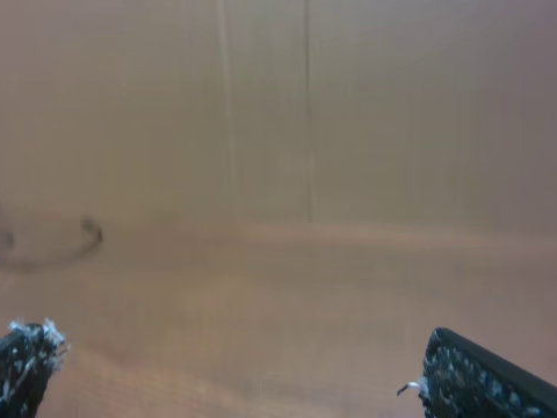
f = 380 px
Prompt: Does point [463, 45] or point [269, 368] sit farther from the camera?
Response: Point [463, 45]

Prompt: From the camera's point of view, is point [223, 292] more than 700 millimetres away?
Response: Nope

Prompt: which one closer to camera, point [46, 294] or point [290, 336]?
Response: Point [290, 336]

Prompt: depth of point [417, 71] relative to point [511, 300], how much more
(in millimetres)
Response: About 105 millimetres

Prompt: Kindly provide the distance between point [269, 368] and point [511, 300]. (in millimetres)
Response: About 271 millimetres

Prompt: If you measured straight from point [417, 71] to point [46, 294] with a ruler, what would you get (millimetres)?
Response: About 595 millimetres

